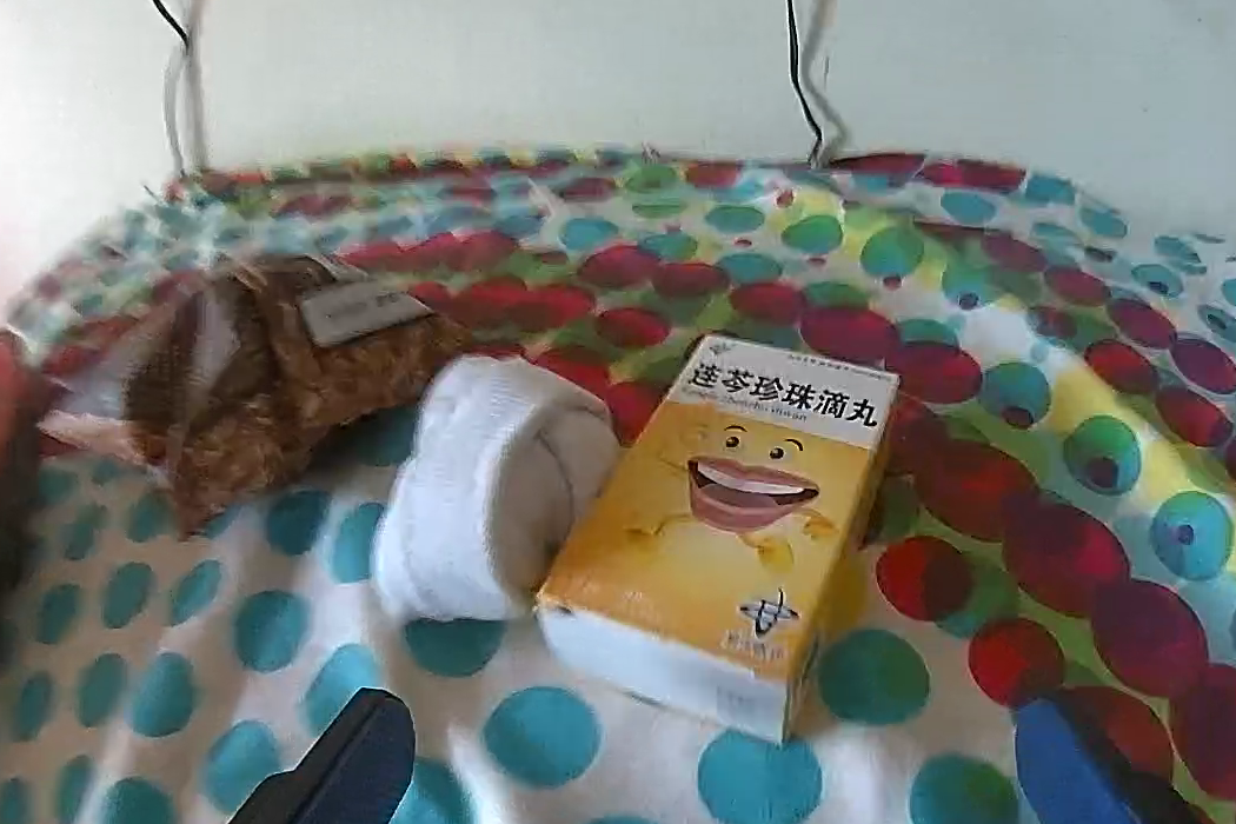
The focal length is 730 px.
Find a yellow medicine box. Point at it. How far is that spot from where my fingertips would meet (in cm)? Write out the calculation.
Where the fingertips would meet: pixel (720, 688), depth ≈ 12.9 cm
Yellow medicine box: pixel (688, 593), depth ≈ 13.0 cm
Ahead = object depth − fingertip depth = 13.0 − 12.9 = 0.1 cm
Right of the fingertips ≈ -0.6 cm
Down from the fingertips ≈ -1.7 cm
Total distance = √(ahead² + right² + down²) = √(0.1² + (-0.6)² + (-1.7)²) = 1.8 cm
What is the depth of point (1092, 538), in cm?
17.0
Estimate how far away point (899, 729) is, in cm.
14.0
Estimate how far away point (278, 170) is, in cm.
34.8
